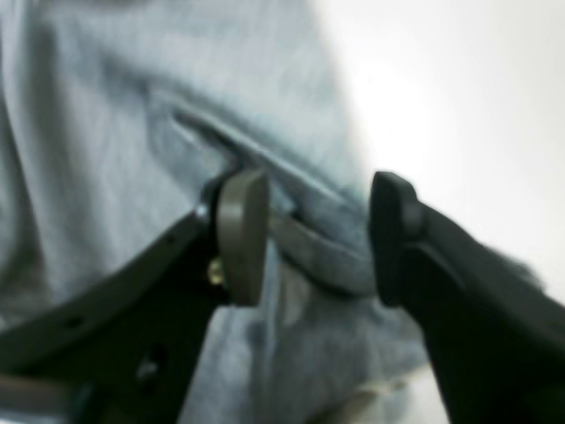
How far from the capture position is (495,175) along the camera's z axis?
0.455 feet

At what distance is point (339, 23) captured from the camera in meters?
0.169

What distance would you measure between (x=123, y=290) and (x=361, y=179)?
10.5 centimetres

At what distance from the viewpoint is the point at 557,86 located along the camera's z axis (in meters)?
0.139

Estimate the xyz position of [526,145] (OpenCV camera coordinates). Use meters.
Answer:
(0.113, -0.031, 0.138)

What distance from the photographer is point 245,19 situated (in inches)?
6.93

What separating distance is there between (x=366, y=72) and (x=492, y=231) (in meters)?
0.098

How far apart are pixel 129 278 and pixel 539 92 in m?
0.183

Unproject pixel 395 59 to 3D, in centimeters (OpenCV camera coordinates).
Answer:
(5.8, -7.8, 15.9)

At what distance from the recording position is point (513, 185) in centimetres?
13.6

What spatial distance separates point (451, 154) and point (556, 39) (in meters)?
0.078

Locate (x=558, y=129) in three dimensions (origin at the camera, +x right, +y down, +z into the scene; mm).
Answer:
(128, -38, 136)

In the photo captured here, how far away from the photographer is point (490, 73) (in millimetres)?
147

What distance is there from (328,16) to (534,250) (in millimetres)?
154

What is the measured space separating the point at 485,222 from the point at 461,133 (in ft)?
0.142

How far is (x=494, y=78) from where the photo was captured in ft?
0.480

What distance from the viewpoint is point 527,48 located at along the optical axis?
0.145 metres

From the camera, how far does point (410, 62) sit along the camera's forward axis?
157mm
